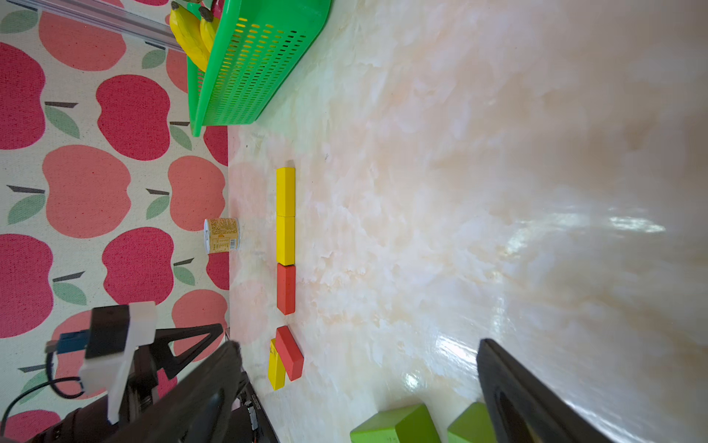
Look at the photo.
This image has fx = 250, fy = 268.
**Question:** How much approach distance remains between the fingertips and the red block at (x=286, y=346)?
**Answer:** 0.159m

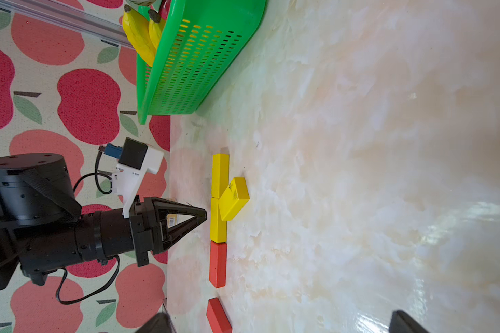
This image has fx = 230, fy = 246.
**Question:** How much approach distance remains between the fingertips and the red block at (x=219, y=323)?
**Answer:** 0.153m

